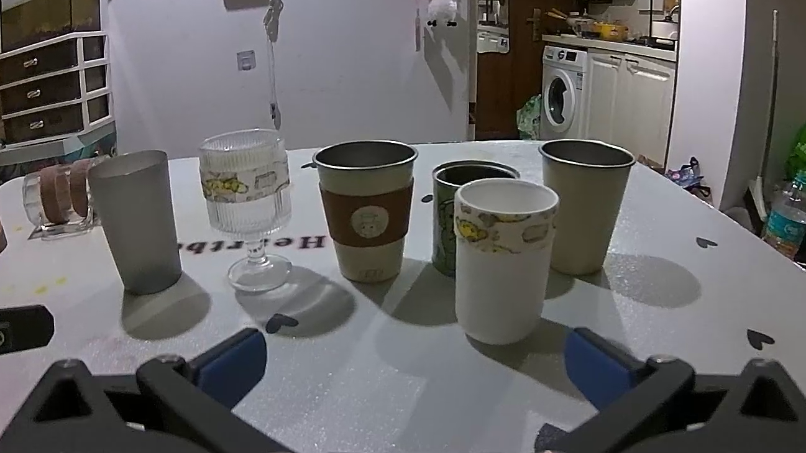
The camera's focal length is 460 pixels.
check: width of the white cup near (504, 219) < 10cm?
yep
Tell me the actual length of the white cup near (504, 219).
10.8cm
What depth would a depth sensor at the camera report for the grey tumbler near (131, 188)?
31.0cm
